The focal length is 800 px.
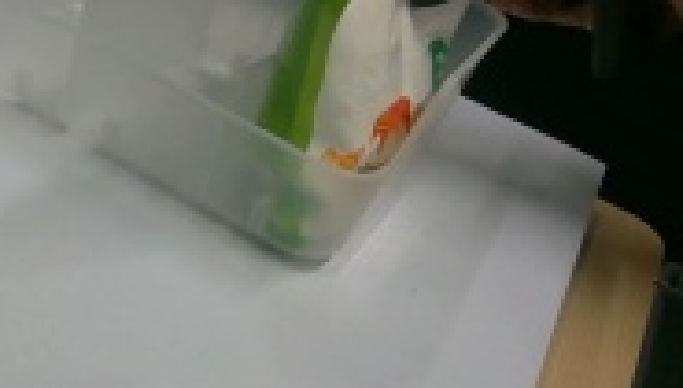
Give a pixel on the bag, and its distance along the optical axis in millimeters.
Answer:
(389, 5), 326 millimeters

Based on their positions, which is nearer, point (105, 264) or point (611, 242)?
point (105, 264)

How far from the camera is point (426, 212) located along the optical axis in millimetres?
412

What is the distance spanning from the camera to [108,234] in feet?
0.990

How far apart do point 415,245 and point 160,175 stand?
0.123m

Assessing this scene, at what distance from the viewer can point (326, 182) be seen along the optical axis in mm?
305

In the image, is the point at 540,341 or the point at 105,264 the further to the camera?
the point at 540,341

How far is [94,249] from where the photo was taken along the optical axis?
0.952ft

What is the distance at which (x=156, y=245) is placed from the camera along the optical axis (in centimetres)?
30.8

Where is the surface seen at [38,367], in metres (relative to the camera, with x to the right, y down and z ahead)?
(-0.093, 0.054, 0.234)

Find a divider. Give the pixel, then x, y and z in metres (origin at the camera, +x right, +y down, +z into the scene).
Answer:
(149, 12), at (-0.089, -0.084, 0.369)

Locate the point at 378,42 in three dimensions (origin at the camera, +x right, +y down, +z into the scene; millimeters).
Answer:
(12, -57, 323)

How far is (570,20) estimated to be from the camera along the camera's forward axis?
436 mm

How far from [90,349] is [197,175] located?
0.097 meters

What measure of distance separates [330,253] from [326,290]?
0.016m

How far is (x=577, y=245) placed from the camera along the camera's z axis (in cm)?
44.2

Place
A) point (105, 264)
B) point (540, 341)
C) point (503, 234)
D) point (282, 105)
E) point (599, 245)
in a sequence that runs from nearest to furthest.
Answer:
1. point (105, 264)
2. point (282, 105)
3. point (540, 341)
4. point (503, 234)
5. point (599, 245)

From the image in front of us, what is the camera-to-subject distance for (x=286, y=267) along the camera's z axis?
1.078 ft

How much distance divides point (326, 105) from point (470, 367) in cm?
11.5
